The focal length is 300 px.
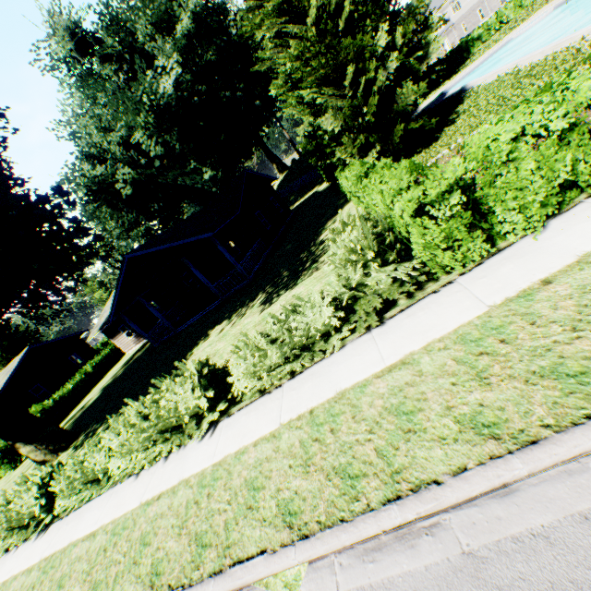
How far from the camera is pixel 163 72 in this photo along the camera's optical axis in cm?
2397

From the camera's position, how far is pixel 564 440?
2.65 meters

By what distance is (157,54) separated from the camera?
24141 millimetres

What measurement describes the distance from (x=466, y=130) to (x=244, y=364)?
13.0 meters

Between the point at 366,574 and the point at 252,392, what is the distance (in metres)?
4.17

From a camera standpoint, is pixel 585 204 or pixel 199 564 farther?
pixel 585 204

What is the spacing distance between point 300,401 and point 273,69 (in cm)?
3064

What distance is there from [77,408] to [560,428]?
31490mm

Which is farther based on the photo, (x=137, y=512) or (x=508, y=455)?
(x=137, y=512)

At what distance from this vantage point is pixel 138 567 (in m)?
5.00

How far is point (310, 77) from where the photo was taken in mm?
13422

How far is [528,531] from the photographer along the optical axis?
2451mm

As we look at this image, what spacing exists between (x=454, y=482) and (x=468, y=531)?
0.38 metres

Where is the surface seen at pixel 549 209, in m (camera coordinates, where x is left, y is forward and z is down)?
(-4.11, 4.77, -1.39)

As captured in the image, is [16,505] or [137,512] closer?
[137,512]

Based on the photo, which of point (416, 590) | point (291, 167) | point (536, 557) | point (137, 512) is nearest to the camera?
point (536, 557)

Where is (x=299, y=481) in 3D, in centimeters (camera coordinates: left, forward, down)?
(-6, 419, 264)

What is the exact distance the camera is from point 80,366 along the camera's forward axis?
107 ft

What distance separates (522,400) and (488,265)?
269 cm

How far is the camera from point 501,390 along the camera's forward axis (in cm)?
334

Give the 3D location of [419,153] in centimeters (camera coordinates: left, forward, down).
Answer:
(-614, 1460, -700)

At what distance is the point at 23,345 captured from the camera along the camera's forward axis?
3981 cm

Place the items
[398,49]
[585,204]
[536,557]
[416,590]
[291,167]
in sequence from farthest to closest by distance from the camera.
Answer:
[291,167], [398,49], [585,204], [416,590], [536,557]
